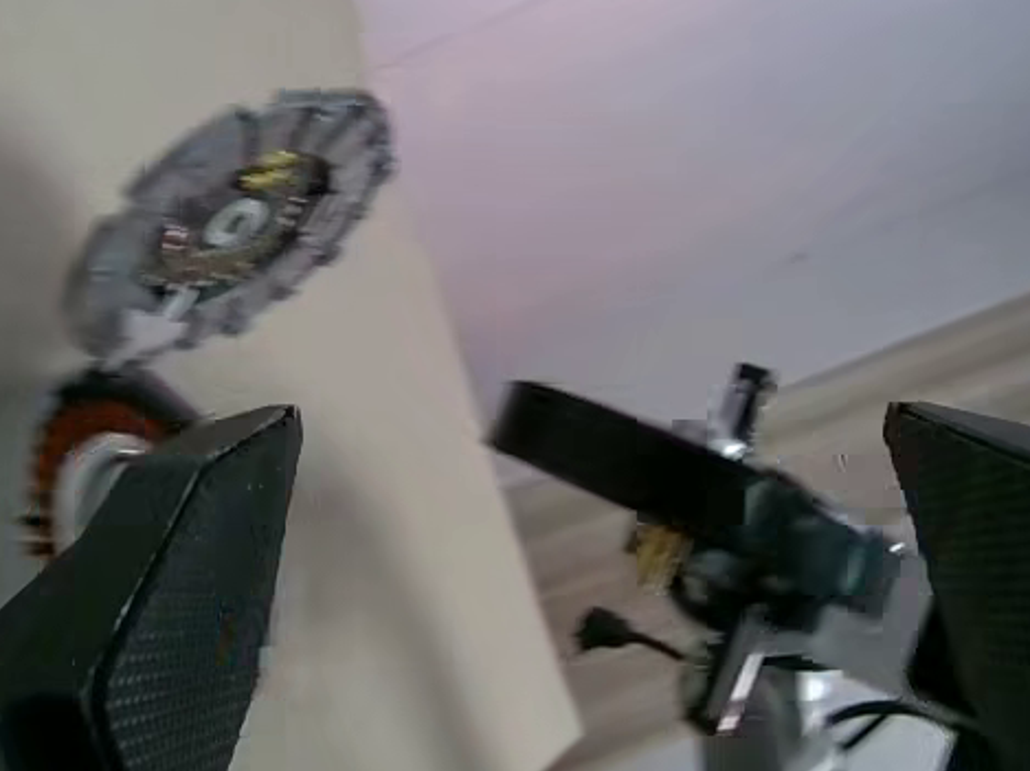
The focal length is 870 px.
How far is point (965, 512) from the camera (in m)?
0.09
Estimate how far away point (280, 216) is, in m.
0.21
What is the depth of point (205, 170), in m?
0.18
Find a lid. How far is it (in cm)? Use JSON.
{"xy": [249, 205], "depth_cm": 20.1}
